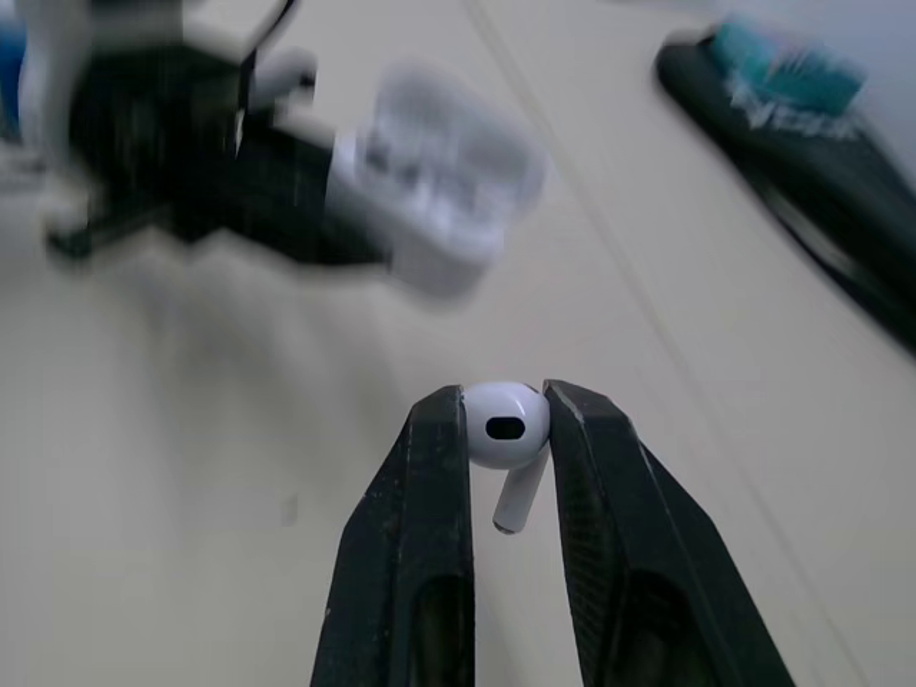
is the open case at (x=442, y=169) over 6 cm wide
A: No B: Yes
Answer: A: No
